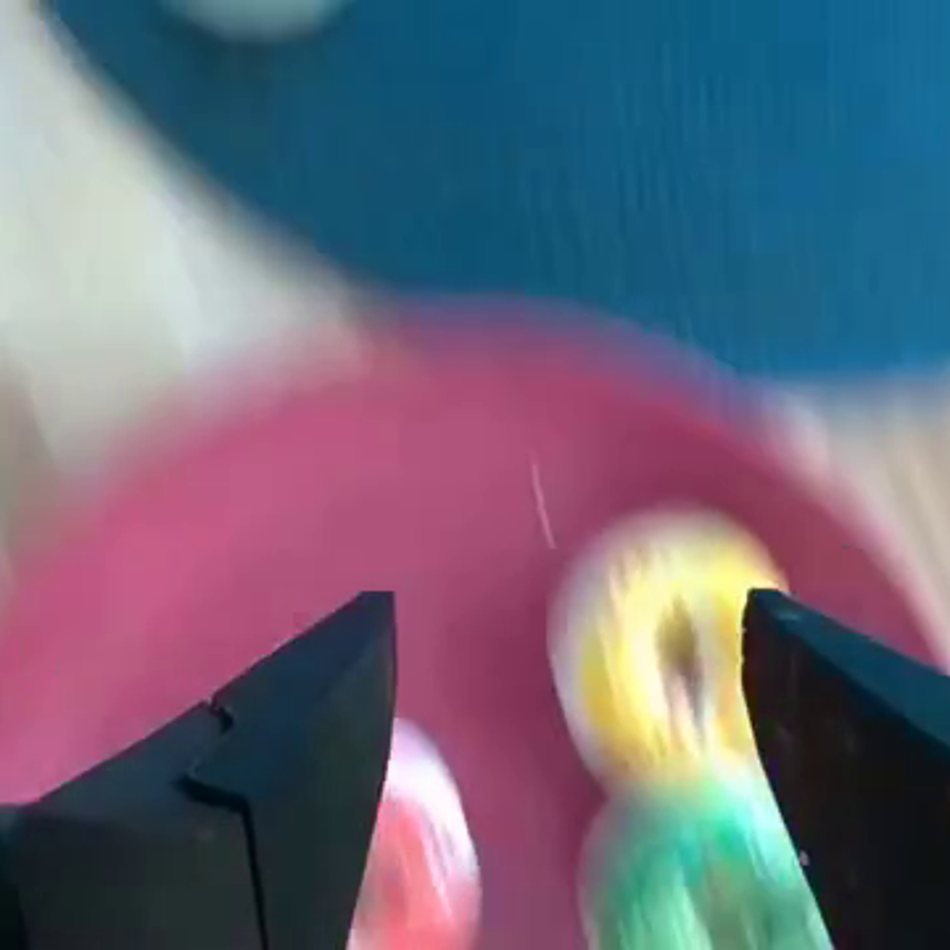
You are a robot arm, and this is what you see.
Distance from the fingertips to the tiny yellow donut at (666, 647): 5.5 cm.
